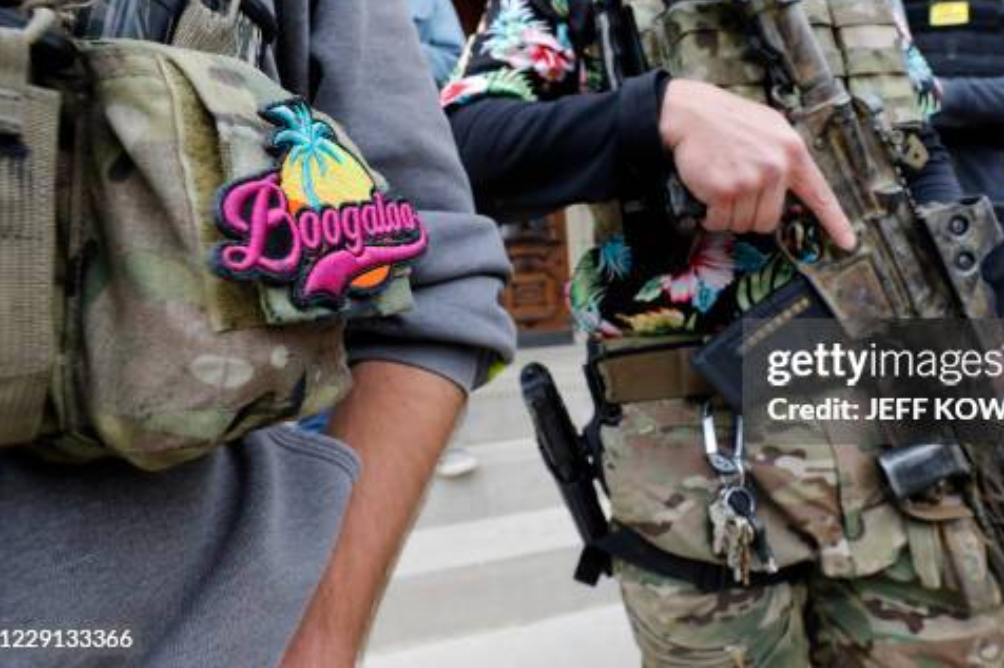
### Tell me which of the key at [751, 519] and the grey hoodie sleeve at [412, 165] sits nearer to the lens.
The grey hoodie sleeve.

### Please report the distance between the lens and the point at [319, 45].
Approx. 451 millimeters.

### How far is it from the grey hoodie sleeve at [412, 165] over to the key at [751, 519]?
Approx. 376 millimeters.

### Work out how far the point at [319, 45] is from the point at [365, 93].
Approx. 33 millimeters.

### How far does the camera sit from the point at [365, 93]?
Approx. 454 millimeters.

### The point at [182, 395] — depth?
Approx. 307 millimeters.

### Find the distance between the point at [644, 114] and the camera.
Approx. 654 millimeters.

